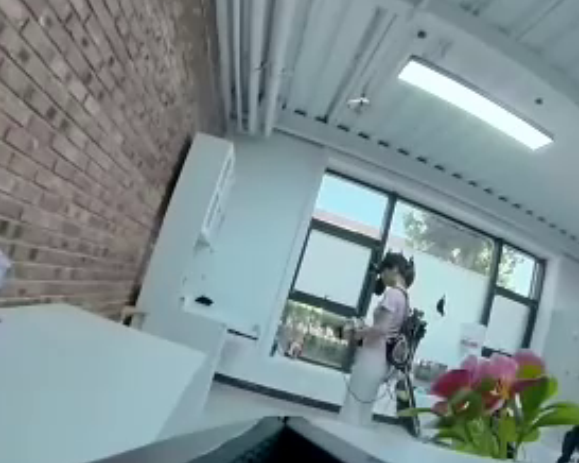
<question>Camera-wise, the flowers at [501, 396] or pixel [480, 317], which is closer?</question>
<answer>Checking the flowers at [501, 396] against pixel [480, 317], the one with less depth is the flowers at [501, 396].</answer>
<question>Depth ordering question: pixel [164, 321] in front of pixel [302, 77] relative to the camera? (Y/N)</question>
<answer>Y.</answer>
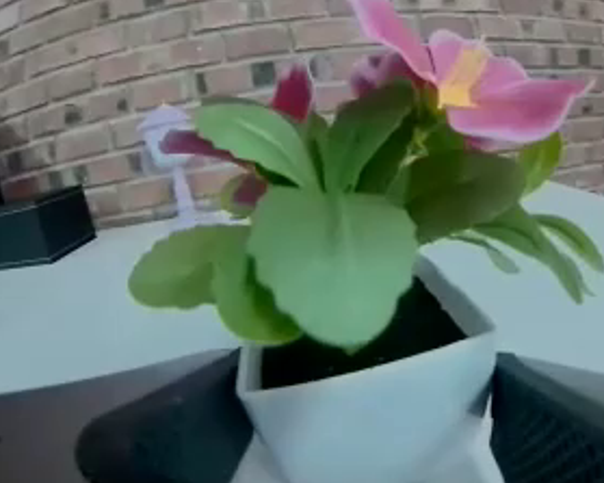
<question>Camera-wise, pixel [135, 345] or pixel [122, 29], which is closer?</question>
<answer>Checking pixel [135, 345] against pixel [122, 29], the one with less depth is pixel [135, 345].</answer>
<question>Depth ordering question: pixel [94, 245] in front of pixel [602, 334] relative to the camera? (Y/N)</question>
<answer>N.</answer>
